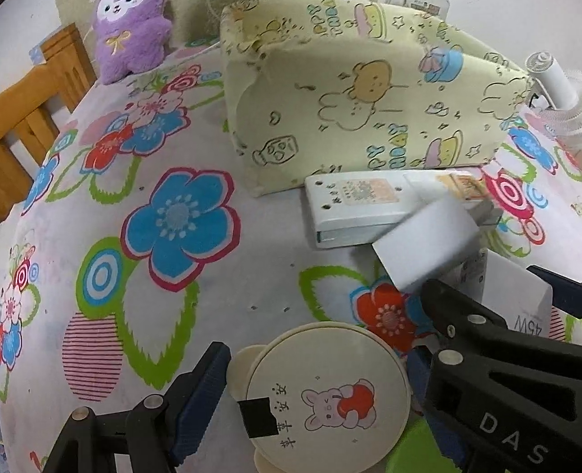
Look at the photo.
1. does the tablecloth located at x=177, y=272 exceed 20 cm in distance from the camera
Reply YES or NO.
NO.
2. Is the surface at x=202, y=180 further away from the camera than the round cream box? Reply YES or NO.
YES.
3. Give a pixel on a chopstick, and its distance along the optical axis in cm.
I can't spot any chopstick.
